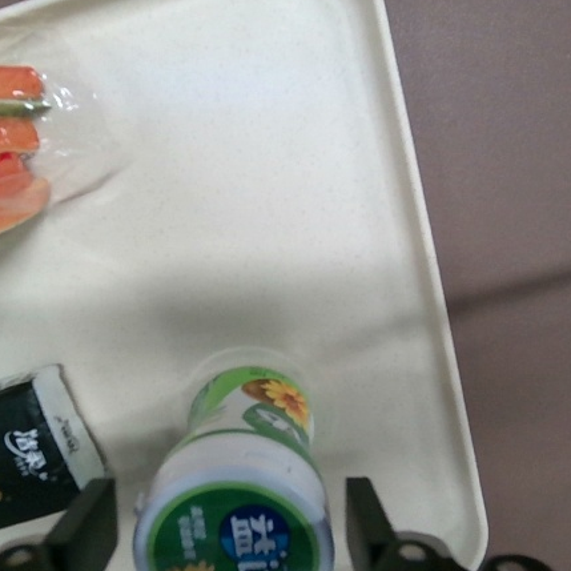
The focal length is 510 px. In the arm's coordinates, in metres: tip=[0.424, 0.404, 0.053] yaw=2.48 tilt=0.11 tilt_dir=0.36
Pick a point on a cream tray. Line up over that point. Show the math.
Cream tray: pixel (274, 197)
Going straight down, the gripper lands at: (234, 492)
Error right in the picture ≈ 0.011 m
Error up in the picture ≈ 0.087 m
Picture right, in the arm's axes = (cos(yaw), sin(yaw)) = (cos(2.48), sin(2.48)) = (-0.789, 0.614)
Picture up, in the arm's axes = (-sin(yaw), cos(yaw)) = (-0.614, -0.789)
Move = error right × picture right + error up × picture up = 0.011 × (-0.789, 0.614) + 0.087 × (-0.614, -0.789) = (-0.062, -0.062) m
New position = tip + move = (0.424, 0.404) + (-0.062, -0.062) = (0.362, 0.342) m
Length of the move = √((-0.062)² + (-0.062)²) = 0.088 m
Lined up before the move (within 0.02 m)? 0.088 ≥ 0.02, so no
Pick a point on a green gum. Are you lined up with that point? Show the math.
Green gum: pixel (234, 509)
Going straight down, the gripper lands at: (234, 492)
Error right in the picture ≈ 0.003 m
Error up in the picture ≈ 0.010 m, after correcting for the viewing angle (in raw pixels, the point is below the landing spot)
Picture right, in the arm's axes = (cos(yaw), sin(yaw)) = (cos(2.48), sin(2.48)) = (-0.789, 0.614)
Picture up, in the arm's axes = (-sin(yaw), cos(yaw)) = (-0.614, -0.789)
Move = error right × picture right + error up × picture up = 0.003 × (-0.789, 0.614) + 0.010 × (-0.614, -0.789) = (-0.009, -0.006) m
New position = tip + move = (0.424, 0.404) + (-0.009, -0.006) = (0.415, 0.398) m
Length of the move = √((-0.009)² + (-0.006)²) = 0.011 m
Lined up (within 0.02 m)? 0.011 < 0.02, so yes
